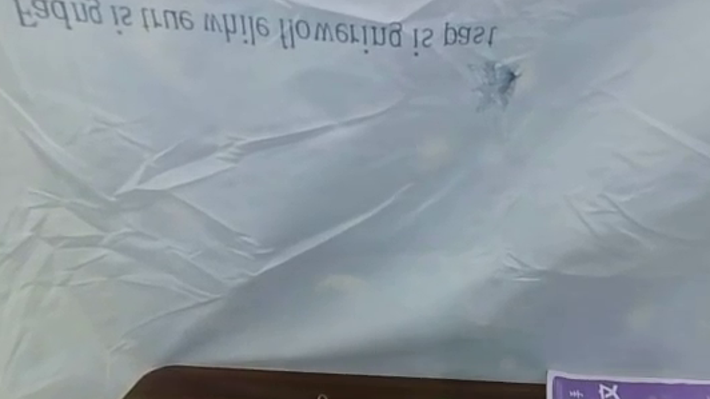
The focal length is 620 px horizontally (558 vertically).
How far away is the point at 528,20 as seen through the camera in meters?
0.515

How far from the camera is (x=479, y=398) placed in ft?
2.422

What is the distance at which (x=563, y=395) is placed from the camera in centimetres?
65.1

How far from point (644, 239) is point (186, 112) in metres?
0.436

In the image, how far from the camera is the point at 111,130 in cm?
63.3

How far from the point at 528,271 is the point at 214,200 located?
31.5 cm

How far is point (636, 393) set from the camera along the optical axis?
63.9cm

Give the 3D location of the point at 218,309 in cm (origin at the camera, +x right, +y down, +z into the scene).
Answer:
(-14.9, 13.8, 72.8)

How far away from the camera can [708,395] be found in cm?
61.7

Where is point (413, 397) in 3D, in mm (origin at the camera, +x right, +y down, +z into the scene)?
(67, 271, 742)

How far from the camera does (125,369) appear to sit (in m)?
0.764

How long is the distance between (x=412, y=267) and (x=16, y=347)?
1.193 feet

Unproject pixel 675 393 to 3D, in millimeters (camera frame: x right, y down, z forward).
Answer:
(363, 245, 630)

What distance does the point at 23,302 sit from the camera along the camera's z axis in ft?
2.118

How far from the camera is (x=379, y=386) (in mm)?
765
